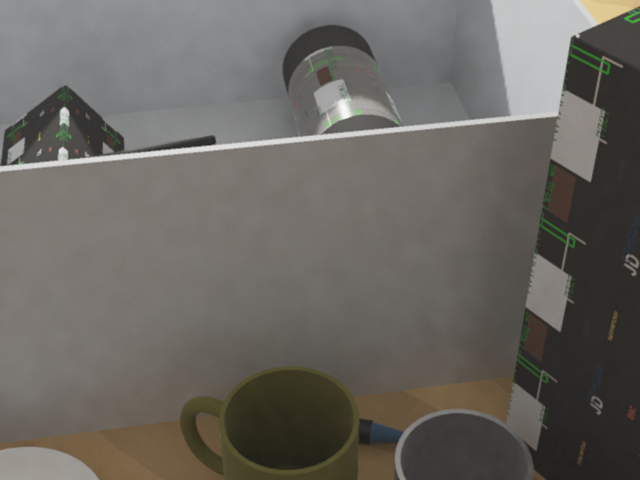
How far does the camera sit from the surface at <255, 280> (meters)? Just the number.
0.640
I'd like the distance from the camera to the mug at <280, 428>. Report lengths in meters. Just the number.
0.649
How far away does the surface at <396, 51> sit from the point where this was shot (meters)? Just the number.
1.011
